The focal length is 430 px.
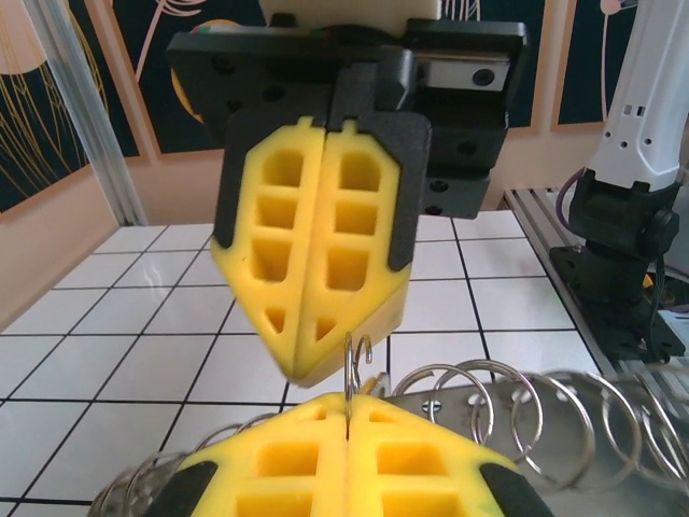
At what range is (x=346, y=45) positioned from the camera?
0.117 meters

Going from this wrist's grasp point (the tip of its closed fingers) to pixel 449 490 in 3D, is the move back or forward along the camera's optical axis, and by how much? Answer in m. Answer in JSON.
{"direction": "back", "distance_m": 0.035}

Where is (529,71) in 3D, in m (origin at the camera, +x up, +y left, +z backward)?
(0.294, -0.290, -0.655)

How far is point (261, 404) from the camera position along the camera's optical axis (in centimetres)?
40.6

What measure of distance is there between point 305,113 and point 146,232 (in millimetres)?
733

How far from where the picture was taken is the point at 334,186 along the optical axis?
0.106 metres

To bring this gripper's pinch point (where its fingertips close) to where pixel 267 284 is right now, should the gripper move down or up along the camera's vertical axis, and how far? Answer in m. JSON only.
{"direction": "up", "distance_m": 0.028}

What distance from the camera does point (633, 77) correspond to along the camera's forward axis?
1.175ft

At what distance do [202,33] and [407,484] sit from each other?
12.6 cm

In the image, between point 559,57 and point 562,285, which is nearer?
point 562,285

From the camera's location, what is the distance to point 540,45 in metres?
0.636

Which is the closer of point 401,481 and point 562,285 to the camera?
point 401,481

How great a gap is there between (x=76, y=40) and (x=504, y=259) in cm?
75.9

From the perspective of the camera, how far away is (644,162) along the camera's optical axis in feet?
1.218

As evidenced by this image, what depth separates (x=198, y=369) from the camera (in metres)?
0.453

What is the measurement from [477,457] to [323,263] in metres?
0.054

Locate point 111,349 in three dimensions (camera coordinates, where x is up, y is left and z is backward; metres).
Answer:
(-0.104, 0.271, -0.495)

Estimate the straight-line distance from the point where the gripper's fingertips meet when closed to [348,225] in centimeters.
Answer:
4.6

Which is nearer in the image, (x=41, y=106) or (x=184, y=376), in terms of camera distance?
(x=184, y=376)

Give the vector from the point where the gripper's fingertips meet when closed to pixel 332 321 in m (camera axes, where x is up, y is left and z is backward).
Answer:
(0.020, 0.004, -0.008)

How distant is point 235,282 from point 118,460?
355 millimetres

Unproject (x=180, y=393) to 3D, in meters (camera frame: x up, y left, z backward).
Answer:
(-0.134, 0.164, -0.428)

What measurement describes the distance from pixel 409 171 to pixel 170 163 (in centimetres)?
79.1

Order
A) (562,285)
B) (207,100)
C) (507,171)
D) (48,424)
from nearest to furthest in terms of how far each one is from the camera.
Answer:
(207,100)
(48,424)
(562,285)
(507,171)

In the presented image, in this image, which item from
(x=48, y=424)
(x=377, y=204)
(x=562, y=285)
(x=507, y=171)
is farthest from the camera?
(x=507, y=171)

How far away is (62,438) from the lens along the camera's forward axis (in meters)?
0.393

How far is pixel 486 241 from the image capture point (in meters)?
0.617
